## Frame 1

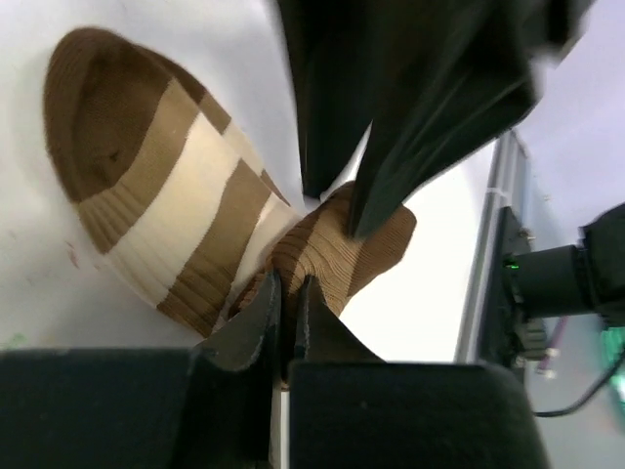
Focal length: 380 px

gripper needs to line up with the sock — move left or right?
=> Left
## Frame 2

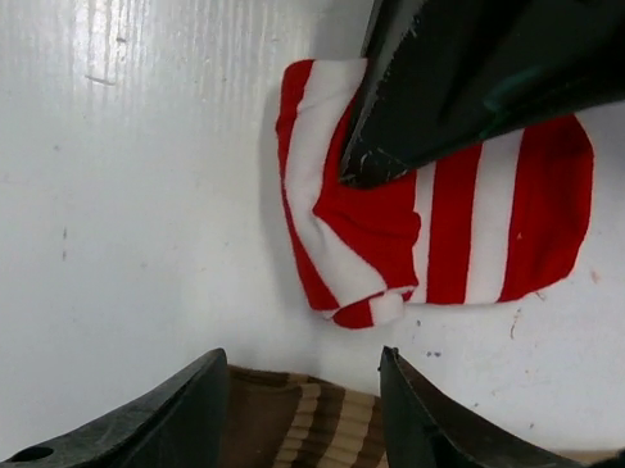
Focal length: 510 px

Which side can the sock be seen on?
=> Right
